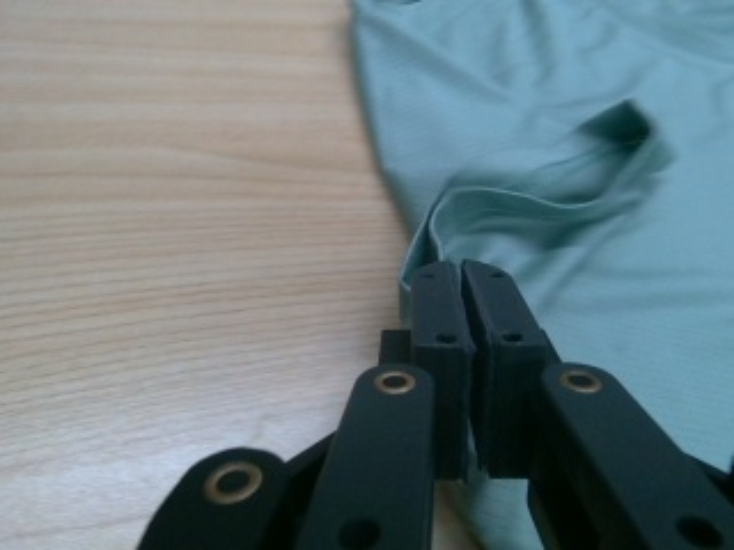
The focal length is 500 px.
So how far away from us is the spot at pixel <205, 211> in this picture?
15.6 centimetres.
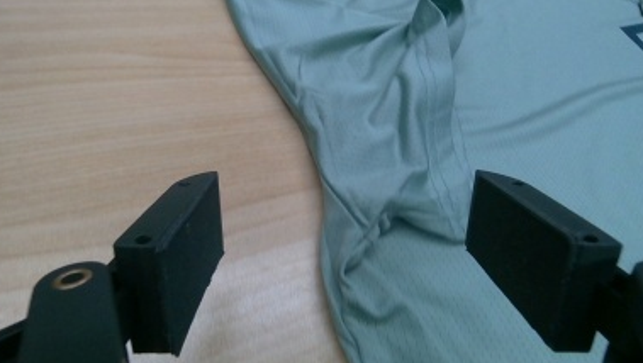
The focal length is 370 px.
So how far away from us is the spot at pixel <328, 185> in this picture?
16.1 centimetres.
